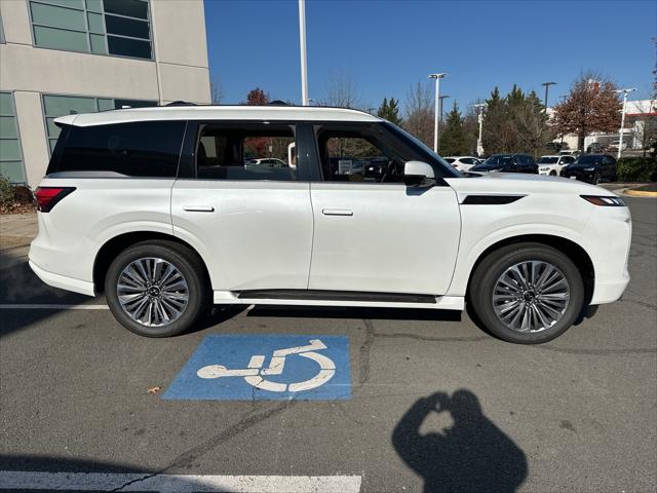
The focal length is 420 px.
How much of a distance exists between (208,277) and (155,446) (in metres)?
1.66

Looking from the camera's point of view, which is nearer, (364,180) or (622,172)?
(364,180)

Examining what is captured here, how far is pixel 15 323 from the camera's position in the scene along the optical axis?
4316mm

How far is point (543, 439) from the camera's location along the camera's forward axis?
2533mm

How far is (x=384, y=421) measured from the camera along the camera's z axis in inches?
106

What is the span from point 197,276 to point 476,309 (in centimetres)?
251

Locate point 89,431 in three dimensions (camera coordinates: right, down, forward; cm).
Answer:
(-148, 115, 260)

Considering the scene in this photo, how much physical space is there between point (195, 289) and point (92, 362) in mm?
1001

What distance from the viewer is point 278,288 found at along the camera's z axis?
375cm

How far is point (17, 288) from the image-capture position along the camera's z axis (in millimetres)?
5555

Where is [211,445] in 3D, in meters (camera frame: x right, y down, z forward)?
(-0.69, 1.18, 2.48)

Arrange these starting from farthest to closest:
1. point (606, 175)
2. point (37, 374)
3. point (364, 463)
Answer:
point (606, 175)
point (37, 374)
point (364, 463)

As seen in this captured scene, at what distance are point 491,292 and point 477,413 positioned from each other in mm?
1193

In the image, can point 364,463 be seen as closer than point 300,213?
Yes

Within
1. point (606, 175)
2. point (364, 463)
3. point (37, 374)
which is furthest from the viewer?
point (606, 175)

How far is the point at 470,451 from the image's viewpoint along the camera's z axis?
2.42m

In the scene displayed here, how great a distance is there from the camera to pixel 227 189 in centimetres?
358

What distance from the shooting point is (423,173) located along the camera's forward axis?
3.31m

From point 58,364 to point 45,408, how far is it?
0.70 metres

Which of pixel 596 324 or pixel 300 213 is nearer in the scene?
pixel 300 213

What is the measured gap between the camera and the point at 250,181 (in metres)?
3.63

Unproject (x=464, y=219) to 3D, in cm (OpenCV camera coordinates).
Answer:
(112, -22, 346)

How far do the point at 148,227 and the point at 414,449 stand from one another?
2.76m
